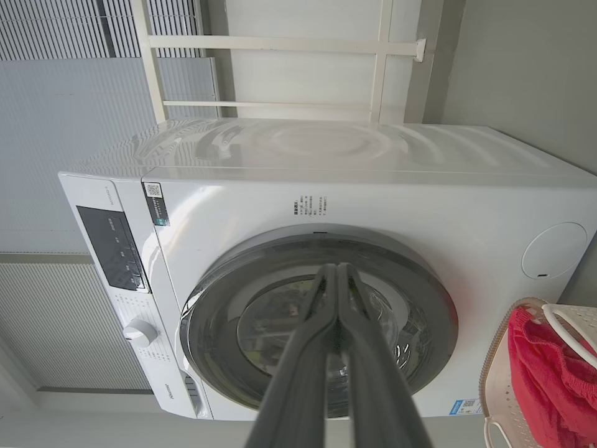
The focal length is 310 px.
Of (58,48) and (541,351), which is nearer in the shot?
(541,351)

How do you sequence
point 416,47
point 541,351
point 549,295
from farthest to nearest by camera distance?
1. point 416,47
2. point 549,295
3. point 541,351

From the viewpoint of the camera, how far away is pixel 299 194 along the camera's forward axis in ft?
1.30

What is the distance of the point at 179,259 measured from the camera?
0.47 meters

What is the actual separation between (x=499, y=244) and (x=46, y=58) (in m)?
1.38

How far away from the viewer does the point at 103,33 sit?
3.201ft

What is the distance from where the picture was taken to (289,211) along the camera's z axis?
16.18 inches

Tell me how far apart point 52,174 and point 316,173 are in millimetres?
1258

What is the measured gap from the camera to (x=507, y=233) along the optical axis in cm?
39.9

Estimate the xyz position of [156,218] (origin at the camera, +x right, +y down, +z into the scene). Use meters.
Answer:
(-0.193, -0.008, 0.437)

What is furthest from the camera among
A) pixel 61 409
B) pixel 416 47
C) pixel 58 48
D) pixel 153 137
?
pixel 61 409

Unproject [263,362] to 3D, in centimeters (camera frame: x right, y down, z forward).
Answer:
(-6.3, 25.9, 58.1)

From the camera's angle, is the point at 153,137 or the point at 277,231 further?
the point at 153,137

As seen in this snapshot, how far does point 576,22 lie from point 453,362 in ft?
2.06

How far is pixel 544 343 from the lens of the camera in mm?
380

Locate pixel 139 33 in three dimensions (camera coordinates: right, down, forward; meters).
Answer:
(-0.438, -0.526, 0.869)

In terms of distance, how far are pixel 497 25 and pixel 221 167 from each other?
70.8 cm

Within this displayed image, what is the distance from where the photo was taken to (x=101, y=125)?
1.11 m

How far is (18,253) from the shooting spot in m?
1.42

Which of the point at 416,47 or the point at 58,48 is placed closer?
the point at 416,47

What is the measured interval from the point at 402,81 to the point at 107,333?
1.79 metres

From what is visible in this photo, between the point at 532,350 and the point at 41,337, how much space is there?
2138 mm

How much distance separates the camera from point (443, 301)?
414 millimetres
